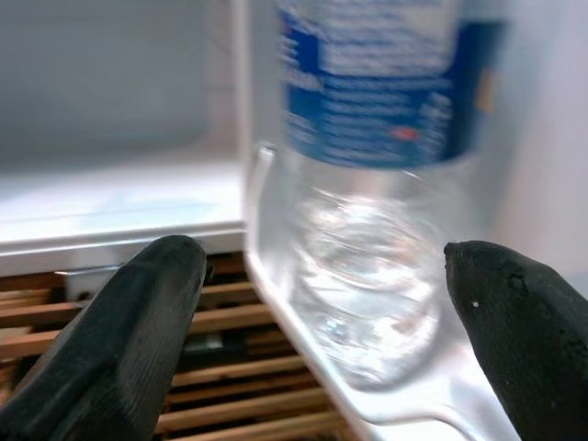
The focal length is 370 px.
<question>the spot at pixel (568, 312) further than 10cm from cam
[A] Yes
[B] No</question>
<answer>[B]</answer>
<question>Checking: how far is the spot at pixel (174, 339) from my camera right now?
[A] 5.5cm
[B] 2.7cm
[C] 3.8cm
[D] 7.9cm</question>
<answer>[D]</answer>
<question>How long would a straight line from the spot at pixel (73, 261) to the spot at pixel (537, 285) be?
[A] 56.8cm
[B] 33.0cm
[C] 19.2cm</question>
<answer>[B]</answer>
